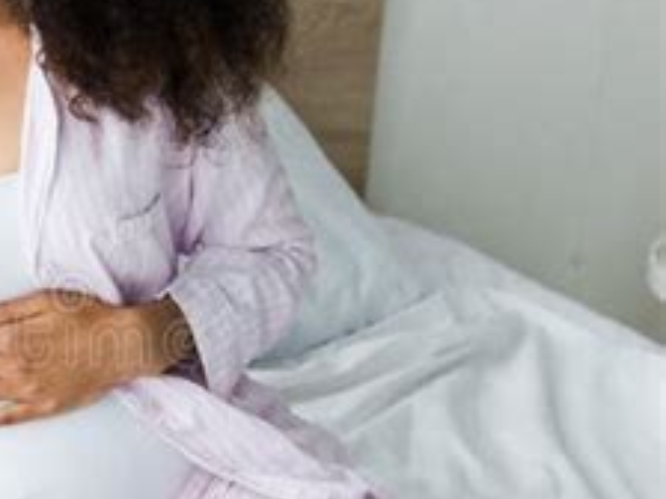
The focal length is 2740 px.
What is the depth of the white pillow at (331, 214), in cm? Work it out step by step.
Opposite edges: (278, 94), (283, 365)
Real span ≈ 26.8 cm
Span in pixels = sqrt((283 - 278)^2 + (365 - 94)^2) = 271 px
Depth = focal length * real span / span in pixels = 2740 * 26.8 / 271 = 271.0 cm
